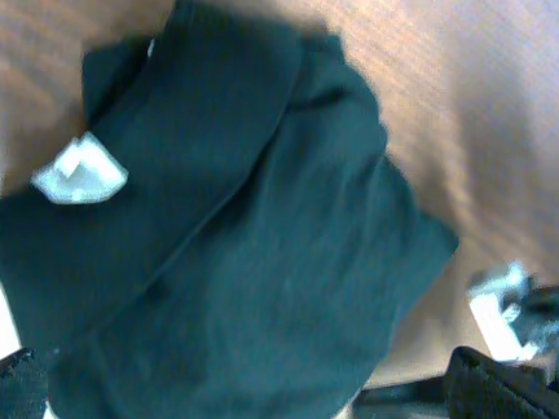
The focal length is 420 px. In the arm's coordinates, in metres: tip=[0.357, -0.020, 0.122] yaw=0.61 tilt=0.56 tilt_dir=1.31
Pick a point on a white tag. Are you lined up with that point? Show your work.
White tag: at (86, 176)
Spot straight below the gripper: (122, 261)
Error right in the image ≈ -0.018 m
Error up in the image ≈ 0.043 m
Image right, in the arm's axes = (cos(yaw), sin(yaw)) = (cos(0.61), sin(0.61)) = (0.820, 0.573)
Image up, in the arm's axes = (-sin(yaw), cos(yaw)) = (-0.573, 0.820)
Move = error right × image right + error up × image up = -0.018 × (0.820, 0.573) + 0.043 × (-0.573, 0.820) = (-0.039, 0.025) m
Target = tip + move = (0.357, -0.020) + (-0.039, 0.025) = (0.318, 0.005) m
Length of the move = √((-0.039)² + 0.025²) = 0.046 m
Lined up (within 0.02 m)? 0.046 ≥ 0.02, so no
